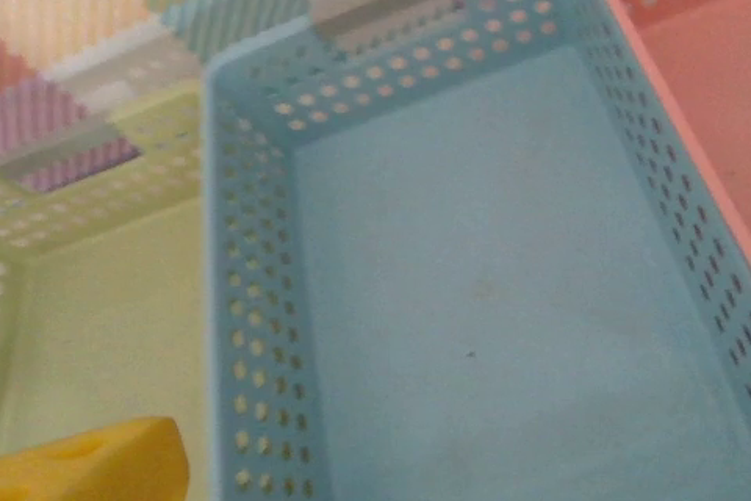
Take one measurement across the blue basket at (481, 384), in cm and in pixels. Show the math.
Actual size ≈ 21.8 cm
Edges: (210, 262), (738, 250)
Size in pixels = √((738 - 210)² + (262 - 250)²) = 528 px
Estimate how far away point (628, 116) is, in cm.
29.8
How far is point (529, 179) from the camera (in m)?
0.335
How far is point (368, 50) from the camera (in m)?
0.342
